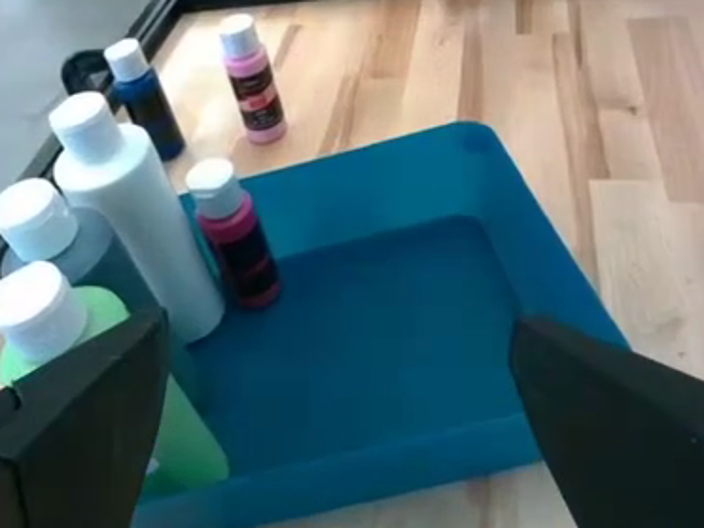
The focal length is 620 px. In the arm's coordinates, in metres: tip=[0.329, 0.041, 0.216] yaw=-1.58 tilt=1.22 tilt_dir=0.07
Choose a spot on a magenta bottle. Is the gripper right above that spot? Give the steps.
Magenta bottle: pixel (248, 65)
Spot straight below the gripper: below the image
Gap right in the image ≈ -0.062 m
Gap up in the image ≈ 0.351 m
Image right, in the arm's axes = (cos(yaw), sin(yaw)) = (cos(-1.58), sin(-1.58)) = (-0.009, -1.000)
Image up, in the arm's axes = (-sin(yaw), cos(yaw)) = (1.000, -0.009)
Move = gap right × image right + gap up × image up = -0.062 × (-0.009, -1.000) + 0.351 × (1.000, -0.009) = (0.352, 0.059) m
Target = tip + move = (0.329, 0.041) + (0.352, 0.059) = (0.681, 0.100) m
Length of the move = √(0.352² + 0.059²) = 0.357 m
Lined up (within 0.02 m)? 0.357 ≥ 0.02, so no
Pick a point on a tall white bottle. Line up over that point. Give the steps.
Tall white bottle: pixel (110, 175)
Spot straight below the gripper: below the image
Gap right in the image ≈ -0.106 m
Gap up in the image ≈ 0.160 m
Image right, in the arm's axes = (cos(yaw), sin(yaw)) = (cos(-1.58), sin(-1.58)) = (-0.009, -1.000)
Image up, in the arm's axes = (-sin(yaw), cos(yaw)) = (1.000, -0.009)
Move = gap right × image right + gap up × image up = -0.106 × (-0.009, -1.000) + 0.160 × (1.000, -0.009) = (0.161, 0.105) m
Target = tip + move = (0.329, 0.041) + (0.161, 0.105) = (0.490, 0.146) m
Length of the move = √(0.161² + 0.105²) = 0.192 m
Lined up before moving (within 0.02 m)? 0.192 ≥ 0.02, so no
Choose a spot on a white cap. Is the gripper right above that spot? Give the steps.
White cap: pixel (35, 309)
Spot straight below the gripper: below the image
Gap right in the image ≈ -0.102 m
Gap up in the image ≈ 0.061 m
Image right, in the arm's axes = (cos(yaw), sin(yaw)) = (cos(-1.58), sin(-1.58)) = (-0.009, -1.000)
Image up, in the arm's axes = (-sin(yaw), cos(yaw)) = (1.000, -0.009)
Move = gap right × image right + gap up × image up = -0.102 × (-0.009, -1.000) + 0.061 × (1.000, -0.009) = (0.062, 0.101) m
Target = tip + move = (0.329, 0.041) + (0.062, 0.101) = (0.391, 0.142) m
Length of the move = √(0.062² + 0.101²) = 0.119 m
Lined up (within 0.02 m)? 0.119 ≥ 0.02, so no
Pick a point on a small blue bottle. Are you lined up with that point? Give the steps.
Small blue bottle: pixel (139, 91)
Spot straight below the gripper: below the image
Gap right in the image ≈ -0.150 m
Gap up in the image ≈ 0.354 m
Image right, in the arm's axes = (cos(yaw), sin(yaw)) = (cos(-1.58), sin(-1.58)) = (-0.009, -1.000)
Image up, in the arm's axes = (-sin(yaw), cos(yaw)) = (1.000, -0.009)
Move = gap right × image right + gap up × image up = -0.150 × (-0.009, -1.000) + 0.354 × (1.000, -0.009) = (0.355, 0.147) m
Target = tip + move = (0.329, 0.041) + (0.355, 0.147) = (0.684, 0.188) m
Length of the move = √(0.355² + 0.147²) = 0.384 m
Lined up (within 0.02 m)? 0.384 ≥ 0.02, so no
